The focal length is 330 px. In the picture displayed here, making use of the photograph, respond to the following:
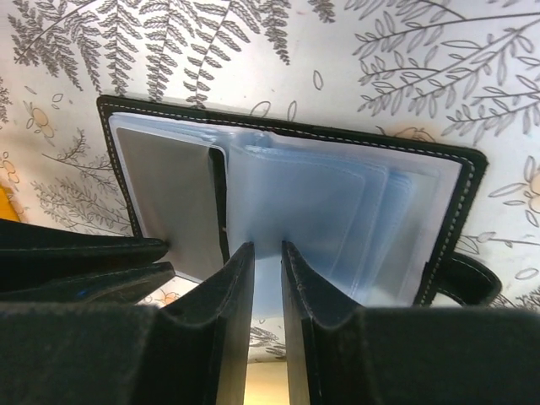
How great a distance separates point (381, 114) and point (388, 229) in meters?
0.04

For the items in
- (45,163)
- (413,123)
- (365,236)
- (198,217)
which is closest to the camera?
(413,123)

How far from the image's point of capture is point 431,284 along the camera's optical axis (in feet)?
0.43

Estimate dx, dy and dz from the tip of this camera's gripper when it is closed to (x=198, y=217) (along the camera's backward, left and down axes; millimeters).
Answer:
(-8, 33, -14)

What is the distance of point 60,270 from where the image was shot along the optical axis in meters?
0.14

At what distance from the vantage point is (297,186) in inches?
5.14

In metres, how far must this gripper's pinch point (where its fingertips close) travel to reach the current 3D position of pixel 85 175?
0.12

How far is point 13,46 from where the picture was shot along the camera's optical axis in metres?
0.16

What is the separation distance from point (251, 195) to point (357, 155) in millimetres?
45

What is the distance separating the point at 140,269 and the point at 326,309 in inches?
4.27

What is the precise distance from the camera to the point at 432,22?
0.308ft

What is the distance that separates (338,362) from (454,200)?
0.10 metres

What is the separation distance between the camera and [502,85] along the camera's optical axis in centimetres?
9.5

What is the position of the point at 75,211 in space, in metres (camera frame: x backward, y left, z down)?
(-0.208, 0.124, 0.003)

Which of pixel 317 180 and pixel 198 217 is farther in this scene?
pixel 198 217

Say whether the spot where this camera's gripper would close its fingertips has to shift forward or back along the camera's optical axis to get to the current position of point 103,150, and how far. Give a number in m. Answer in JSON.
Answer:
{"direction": "forward", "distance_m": 0.022}

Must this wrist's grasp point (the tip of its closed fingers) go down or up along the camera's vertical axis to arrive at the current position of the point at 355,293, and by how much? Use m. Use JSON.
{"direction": "down", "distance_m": 0.019}

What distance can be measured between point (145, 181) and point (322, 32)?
10.5cm

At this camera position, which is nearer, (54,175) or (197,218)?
(197,218)

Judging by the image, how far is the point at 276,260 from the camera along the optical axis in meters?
0.15

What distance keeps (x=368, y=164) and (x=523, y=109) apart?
0.156 ft

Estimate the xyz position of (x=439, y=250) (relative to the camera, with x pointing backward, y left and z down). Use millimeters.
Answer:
(-124, -64, 17)

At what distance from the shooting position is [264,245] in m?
0.15

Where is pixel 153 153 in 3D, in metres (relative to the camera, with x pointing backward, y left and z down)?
(-0.150, 0.053, -0.024)

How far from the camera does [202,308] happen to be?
0.249 ft

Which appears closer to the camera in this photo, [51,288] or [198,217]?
[51,288]

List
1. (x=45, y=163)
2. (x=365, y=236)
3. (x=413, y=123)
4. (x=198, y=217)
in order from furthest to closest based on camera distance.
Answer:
(x=45, y=163) > (x=198, y=217) > (x=365, y=236) > (x=413, y=123)
